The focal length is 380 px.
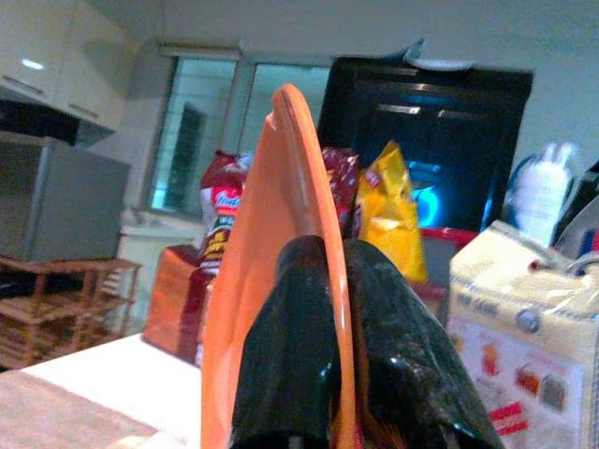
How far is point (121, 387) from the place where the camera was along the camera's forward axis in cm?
36.2

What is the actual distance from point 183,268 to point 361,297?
412 mm

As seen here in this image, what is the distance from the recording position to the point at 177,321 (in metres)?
0.446

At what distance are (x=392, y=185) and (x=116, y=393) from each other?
0.342 m

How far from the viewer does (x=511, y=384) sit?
0.276 meters

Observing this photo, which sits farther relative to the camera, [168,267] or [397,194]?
[168,267]

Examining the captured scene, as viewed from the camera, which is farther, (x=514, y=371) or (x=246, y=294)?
(x=514, y=371)

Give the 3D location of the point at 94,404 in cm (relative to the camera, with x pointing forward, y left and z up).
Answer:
(32.3, 17.7, -15.9)

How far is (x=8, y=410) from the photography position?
29.0 cm

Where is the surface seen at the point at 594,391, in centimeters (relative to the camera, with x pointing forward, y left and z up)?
(22.8, -18.0, -10.4)

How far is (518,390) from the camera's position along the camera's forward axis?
0.886 feet

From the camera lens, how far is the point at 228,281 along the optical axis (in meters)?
0.210

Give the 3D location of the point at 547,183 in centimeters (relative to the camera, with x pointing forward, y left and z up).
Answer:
(51.0, -34.0, 5.1)

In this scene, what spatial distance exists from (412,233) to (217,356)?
25.2cm

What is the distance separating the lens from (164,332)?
45.4 centimetres

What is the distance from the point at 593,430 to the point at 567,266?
0.418ft

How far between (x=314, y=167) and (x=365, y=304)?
1.44 inches

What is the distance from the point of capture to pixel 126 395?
1.150ft

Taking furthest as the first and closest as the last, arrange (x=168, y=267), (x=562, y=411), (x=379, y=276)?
(x=168, y=267) > (x=562, y=411) > (x=379, y=276)

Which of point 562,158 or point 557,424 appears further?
point 562,158

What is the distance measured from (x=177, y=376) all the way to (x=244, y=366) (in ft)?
1.325

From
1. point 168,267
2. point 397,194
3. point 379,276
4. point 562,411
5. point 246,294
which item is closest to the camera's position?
point 379,276

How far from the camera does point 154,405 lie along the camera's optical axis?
343mm
